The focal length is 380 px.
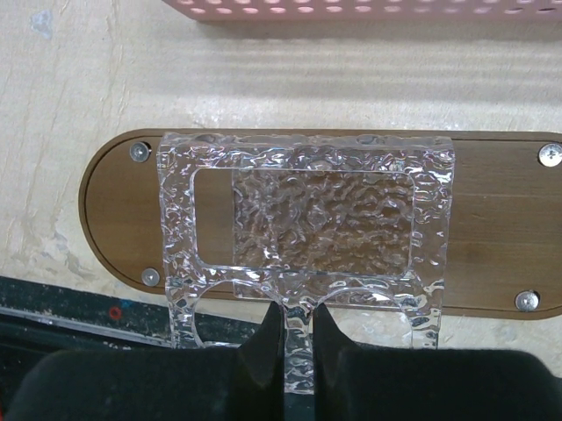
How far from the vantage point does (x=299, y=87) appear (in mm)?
230

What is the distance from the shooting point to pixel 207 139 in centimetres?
13.4

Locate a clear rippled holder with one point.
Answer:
(323, 219)

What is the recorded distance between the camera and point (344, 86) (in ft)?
0.736

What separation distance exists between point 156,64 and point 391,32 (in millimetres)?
145

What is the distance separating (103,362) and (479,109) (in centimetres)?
23.0

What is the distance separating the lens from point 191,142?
0.133m

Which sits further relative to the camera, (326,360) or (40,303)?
(40,303)

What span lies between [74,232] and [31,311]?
0.268ft

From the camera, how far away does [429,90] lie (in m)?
0.215

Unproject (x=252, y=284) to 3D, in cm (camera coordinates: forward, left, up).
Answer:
(13.8, 1.0, -2.7)

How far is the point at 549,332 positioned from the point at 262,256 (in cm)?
20.1

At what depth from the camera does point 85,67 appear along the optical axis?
257 mm

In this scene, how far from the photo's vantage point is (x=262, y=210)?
0.132m

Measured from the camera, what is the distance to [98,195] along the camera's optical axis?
0.782 ft

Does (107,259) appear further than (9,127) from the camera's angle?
No

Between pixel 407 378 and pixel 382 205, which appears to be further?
pixel 382 205

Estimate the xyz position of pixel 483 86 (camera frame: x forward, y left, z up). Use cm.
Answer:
(20.8, -11.5, 7.0)
